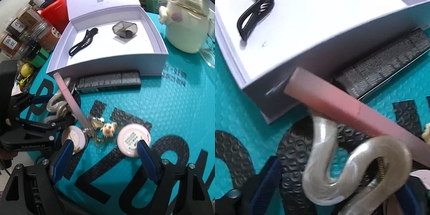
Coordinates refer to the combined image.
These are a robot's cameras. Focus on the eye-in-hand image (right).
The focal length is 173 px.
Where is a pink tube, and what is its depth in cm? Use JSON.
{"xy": [356, 113], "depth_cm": 9.1}
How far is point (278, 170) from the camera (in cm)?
10.8
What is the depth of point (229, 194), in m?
0.069
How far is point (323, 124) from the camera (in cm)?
9.5
